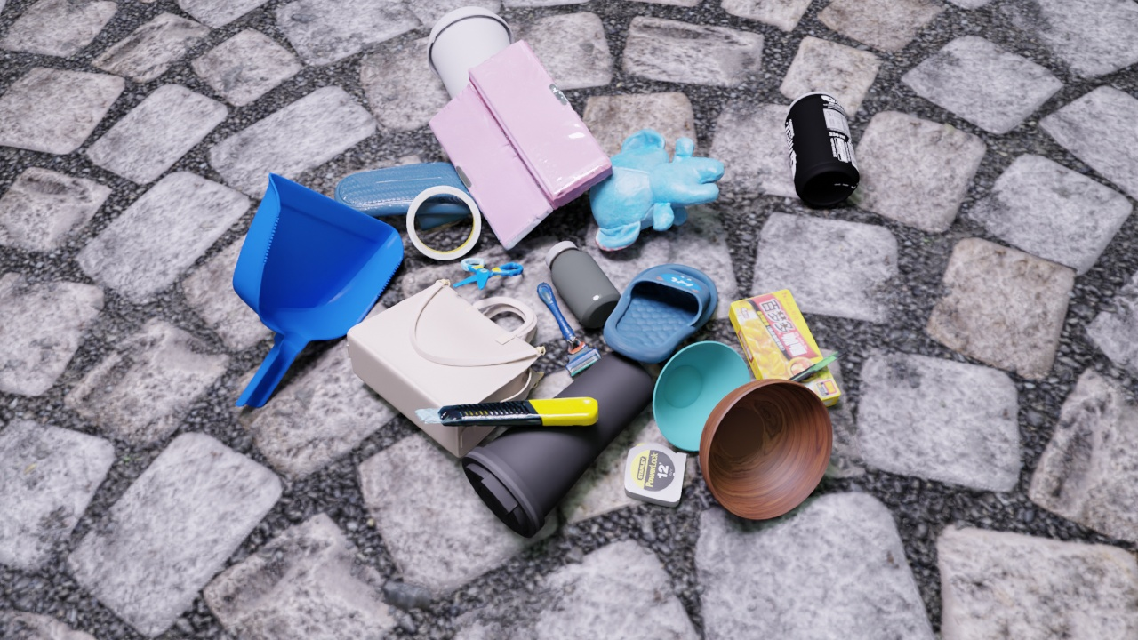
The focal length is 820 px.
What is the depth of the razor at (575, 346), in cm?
98.6
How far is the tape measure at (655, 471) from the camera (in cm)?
87.4
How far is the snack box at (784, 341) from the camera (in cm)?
94.4
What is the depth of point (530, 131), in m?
1.018
